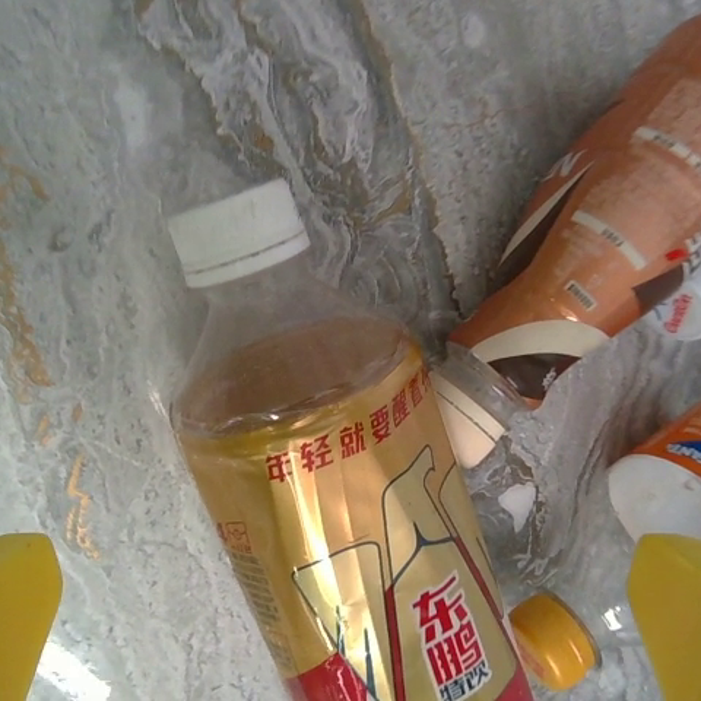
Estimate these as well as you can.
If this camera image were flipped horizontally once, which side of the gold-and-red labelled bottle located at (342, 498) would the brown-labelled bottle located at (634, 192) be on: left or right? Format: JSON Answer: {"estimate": "left"}
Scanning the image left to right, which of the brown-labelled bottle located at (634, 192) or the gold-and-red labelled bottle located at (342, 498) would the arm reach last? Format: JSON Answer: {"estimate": "the brown-labelled bottle"}
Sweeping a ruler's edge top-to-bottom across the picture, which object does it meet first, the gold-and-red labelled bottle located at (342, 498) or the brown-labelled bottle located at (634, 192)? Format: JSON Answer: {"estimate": "the brown-labelled bottle"}
